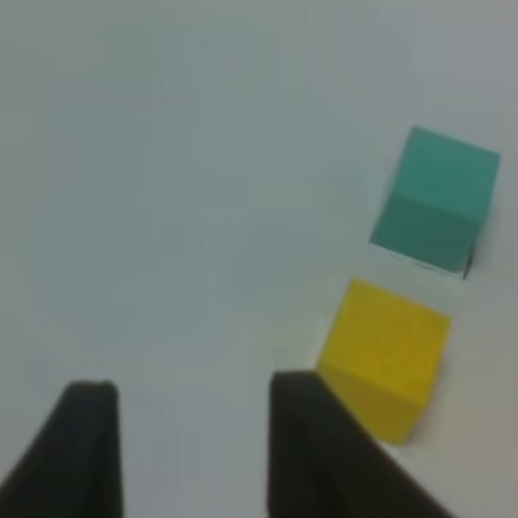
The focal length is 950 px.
What's the distance from the claw tips to the teal-green cube near (441, 200)? Measure in cm. Tell me briefly.
Close to 31.0 cm.
Tell me which way, left or right, the TCP should go for the yellow cube near (383, 355). Tell me briefly.
I'm going with right.
Given the gripper's current pointing direction, how far ahead of the fingertips is the yellow cube near (383, 355)? Measure in cm. Tell me briefly.
Around 20.6 cm to go.
